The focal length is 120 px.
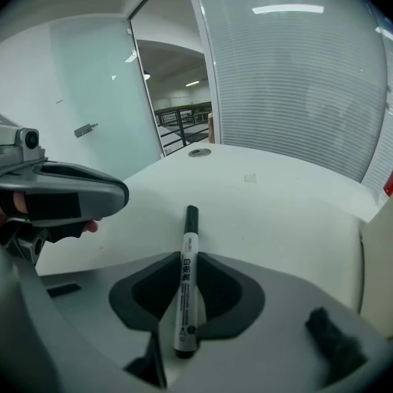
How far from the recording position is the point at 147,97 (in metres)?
1.107

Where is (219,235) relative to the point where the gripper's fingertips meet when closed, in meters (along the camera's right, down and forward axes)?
(0.042, -0.008, 0.024)

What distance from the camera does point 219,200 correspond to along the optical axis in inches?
6.85

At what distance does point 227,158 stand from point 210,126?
2362 millimetres

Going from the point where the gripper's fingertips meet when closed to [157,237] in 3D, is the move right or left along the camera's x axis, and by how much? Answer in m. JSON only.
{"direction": "left", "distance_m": 0.033}

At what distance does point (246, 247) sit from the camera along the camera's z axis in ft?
0.374

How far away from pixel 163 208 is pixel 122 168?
53.58 inches

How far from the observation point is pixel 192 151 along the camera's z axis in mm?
349

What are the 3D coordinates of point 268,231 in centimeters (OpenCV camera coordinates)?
(8.5, 4.1, 12.3)

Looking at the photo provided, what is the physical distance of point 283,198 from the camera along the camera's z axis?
6.14 inches

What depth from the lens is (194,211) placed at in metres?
0.150

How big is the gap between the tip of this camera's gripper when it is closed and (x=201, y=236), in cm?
3.4

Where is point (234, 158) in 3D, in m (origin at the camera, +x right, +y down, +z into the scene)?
(0.094, -0.093, 0.273)

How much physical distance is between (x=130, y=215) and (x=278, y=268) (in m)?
0.212

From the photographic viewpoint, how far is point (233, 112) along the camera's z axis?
72.8 centimetres

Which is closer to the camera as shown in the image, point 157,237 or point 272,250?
point 272,250

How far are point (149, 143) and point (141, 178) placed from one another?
4.576ft

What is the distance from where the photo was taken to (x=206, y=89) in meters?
3.392

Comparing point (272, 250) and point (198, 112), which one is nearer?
point (272, 250)

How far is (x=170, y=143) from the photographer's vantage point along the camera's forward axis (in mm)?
2028

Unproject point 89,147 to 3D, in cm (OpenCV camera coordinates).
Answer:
(-105.6, -49.1, 83.0)

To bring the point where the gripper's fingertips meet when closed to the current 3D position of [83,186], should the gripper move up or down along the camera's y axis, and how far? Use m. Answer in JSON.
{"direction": "up", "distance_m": 0.059}

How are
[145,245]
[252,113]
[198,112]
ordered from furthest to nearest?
[198,112], [252,113], [145,245]

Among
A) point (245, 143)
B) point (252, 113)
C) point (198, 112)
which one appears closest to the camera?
point (252, 113)

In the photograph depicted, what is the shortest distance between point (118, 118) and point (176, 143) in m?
1.411

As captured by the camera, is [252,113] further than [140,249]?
Yes

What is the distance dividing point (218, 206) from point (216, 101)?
93.3cm
